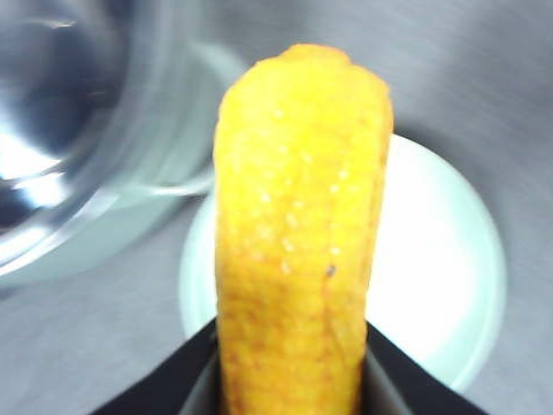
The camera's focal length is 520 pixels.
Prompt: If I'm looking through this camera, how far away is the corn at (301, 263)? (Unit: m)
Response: 0.092 m

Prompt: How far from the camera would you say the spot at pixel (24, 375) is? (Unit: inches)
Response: 14.2 in

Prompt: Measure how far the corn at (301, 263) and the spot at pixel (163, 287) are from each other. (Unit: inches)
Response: 11.2 in

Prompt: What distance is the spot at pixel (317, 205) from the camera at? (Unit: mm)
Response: 93 mm

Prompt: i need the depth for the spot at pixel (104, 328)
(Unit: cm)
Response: 36.0 cm

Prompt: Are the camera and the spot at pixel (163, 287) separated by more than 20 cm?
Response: yes

